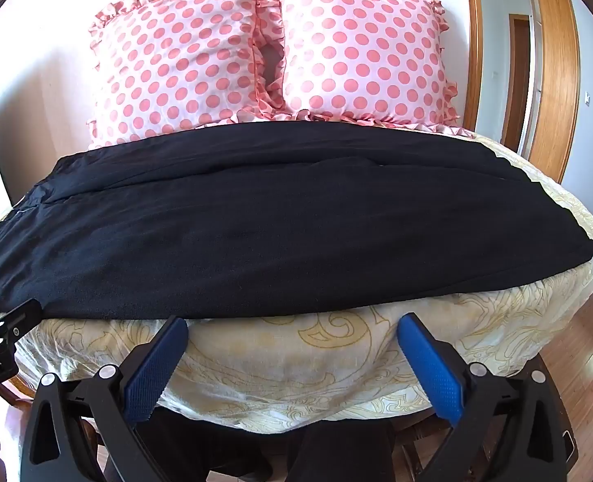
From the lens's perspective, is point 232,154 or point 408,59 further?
point 408,59

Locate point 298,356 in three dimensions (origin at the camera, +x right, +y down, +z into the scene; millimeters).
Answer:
(1, 53, 108)

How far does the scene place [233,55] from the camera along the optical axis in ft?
1.346

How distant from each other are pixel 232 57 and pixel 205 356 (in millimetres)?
541

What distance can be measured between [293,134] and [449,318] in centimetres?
28.4

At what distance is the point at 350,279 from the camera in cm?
13.0

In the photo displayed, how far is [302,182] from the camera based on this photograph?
0.697 ft

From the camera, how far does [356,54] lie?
38.3 cm

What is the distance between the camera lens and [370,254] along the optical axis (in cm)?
14.4

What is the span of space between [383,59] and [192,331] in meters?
0.538

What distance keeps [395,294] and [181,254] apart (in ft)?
0.424

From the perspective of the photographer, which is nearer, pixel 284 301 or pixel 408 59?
pixel 284 301

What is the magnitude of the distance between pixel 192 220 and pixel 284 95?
435 millimetres

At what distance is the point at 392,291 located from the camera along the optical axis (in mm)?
126

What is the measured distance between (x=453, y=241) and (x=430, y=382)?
0.375ft

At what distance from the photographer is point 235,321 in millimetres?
116

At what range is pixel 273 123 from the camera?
351mm

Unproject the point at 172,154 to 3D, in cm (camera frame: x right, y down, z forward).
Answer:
(-17.8, -12.5, 31.6)

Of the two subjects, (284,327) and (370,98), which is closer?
(284,327)

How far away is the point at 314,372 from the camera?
0.110 metres

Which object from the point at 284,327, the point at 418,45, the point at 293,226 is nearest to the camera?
the point at 284,327

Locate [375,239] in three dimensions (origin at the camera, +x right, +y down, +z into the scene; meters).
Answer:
(0.050, -0.001, 0.153)

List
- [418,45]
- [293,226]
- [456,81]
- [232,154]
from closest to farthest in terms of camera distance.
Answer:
1. [293,226]
2. [232,154]
3. [418,45]
4. [456,81]
